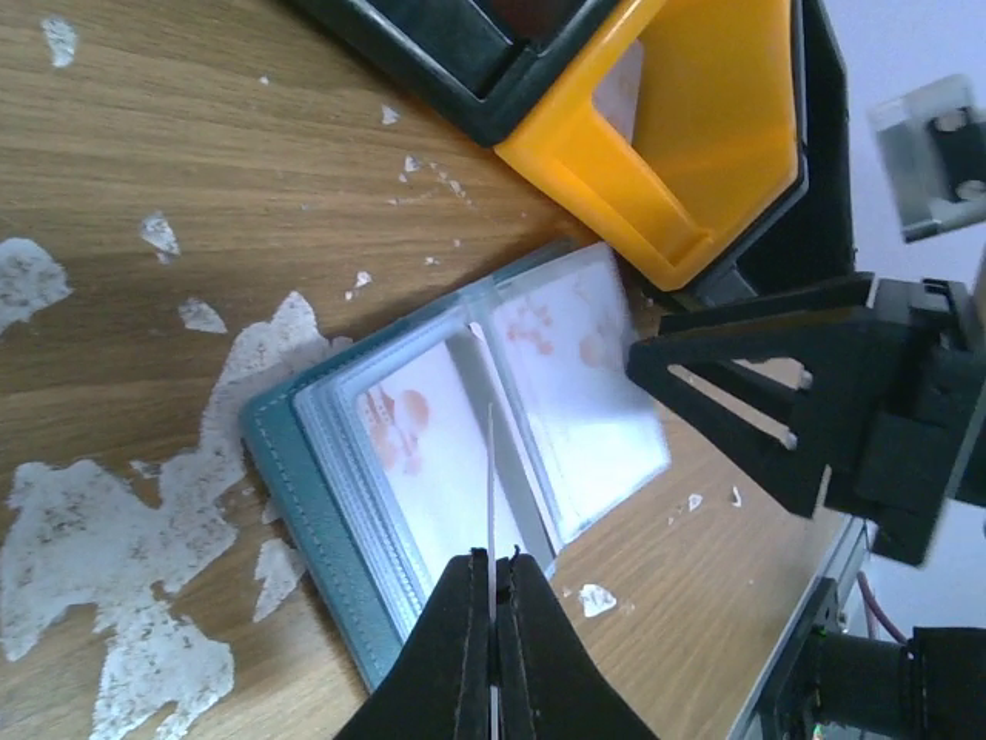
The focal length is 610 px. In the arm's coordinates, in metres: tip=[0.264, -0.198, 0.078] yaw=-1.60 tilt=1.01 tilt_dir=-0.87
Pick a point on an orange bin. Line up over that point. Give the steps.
Orange bin: at (741, 142)
Going straight down, the gripper lands at: (263, 555)
Offset right in the image ≈ 0.173 m
Offset up in the image ≈ 0.154 m
Image right, in the arm's axes = (cos(yaw), sin(yaw)) = (cos(-1.60), sin(-1.60)) = (-0.029, -1.000)
Image up, in the arm's axes = (-sin(yaw), cos(yaw)) = (1.000, -0.029)
Move = offset right × image right + offset up × image up = 0.173 × (-0.029, -1.000) + 0.154 × (1.000, -0.029) = (0.149, -0.177) m
Target = tip + move = (0.264, -0.198) + (0.149, -0.177) = (0.413, -0.375) m
Length of the move = √(0.149² + (-0.177)²) = 0.231 m
Lined up before moving (within 0.02 m)? 0.231 ≥ 0.02, so no
